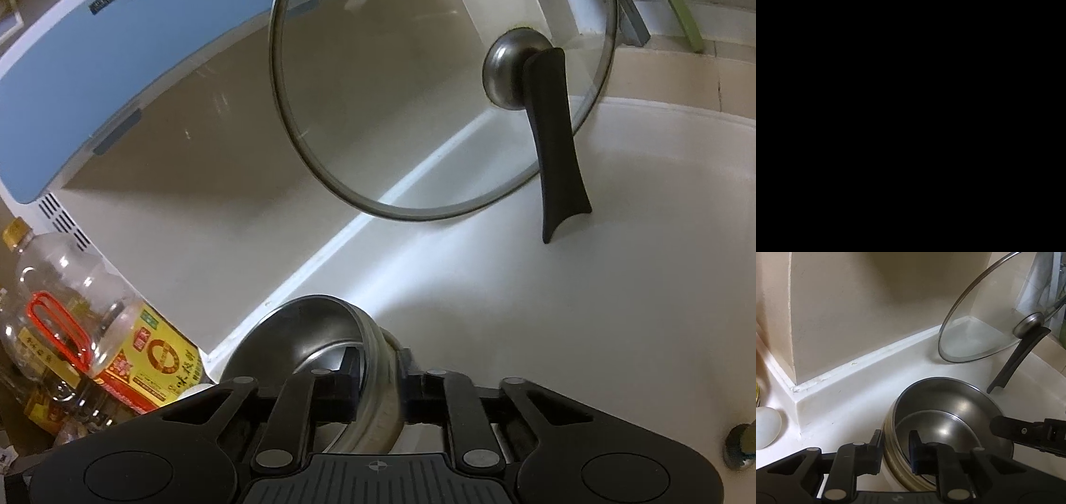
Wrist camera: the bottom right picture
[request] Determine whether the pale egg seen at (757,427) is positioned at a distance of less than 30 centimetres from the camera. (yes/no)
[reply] Yes
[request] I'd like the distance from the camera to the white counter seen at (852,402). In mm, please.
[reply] 274 millimetres
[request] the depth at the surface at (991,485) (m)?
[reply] 0.064 metres
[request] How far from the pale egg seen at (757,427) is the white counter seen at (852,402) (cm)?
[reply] 13.1 centimetres
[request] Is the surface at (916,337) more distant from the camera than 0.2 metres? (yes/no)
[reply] Yes
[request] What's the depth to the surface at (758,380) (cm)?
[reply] 25.2 centimetres
